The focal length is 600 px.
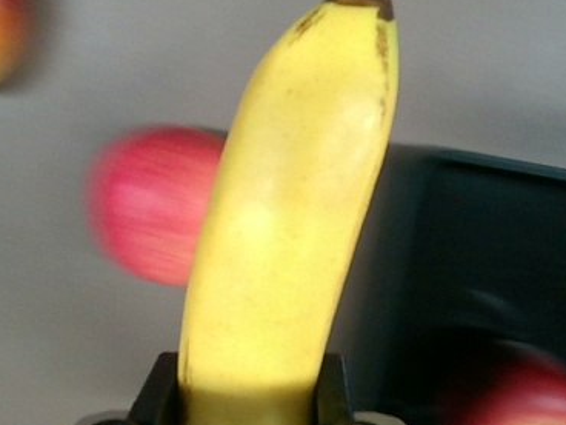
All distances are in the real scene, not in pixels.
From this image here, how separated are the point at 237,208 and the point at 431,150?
0.209m

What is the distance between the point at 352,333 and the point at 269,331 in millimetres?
217

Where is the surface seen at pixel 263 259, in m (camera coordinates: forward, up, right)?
(0.128, -0.010, -0.004)

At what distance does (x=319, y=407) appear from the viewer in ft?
0.446

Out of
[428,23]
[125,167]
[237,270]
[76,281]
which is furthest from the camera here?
[76,281]

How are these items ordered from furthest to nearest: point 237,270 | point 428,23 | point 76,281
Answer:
point 76,281 → point 428,23 → point 237,270

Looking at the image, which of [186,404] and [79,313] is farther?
[79,313]

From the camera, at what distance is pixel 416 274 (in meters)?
0.330

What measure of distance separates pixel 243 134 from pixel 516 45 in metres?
0.227

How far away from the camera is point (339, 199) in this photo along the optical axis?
126mm

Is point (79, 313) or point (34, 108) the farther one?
point (79, 313)

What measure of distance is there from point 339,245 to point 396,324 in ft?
0.725

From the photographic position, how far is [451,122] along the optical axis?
1.024 feet

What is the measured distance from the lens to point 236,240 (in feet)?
0.423

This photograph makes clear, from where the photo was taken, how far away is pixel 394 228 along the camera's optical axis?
325 mm

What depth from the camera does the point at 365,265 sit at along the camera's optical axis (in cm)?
33.0

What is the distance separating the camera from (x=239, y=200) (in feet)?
0.421

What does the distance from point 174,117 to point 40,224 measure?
0.320ft

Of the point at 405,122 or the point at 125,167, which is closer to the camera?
the point at 125,167

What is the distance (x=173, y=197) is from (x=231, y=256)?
0.131 m

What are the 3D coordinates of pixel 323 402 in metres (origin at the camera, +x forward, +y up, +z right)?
(0.137, -0.043, 0.009)

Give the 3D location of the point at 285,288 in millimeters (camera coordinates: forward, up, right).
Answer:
(129, -16, 0)

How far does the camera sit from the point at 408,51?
305mm
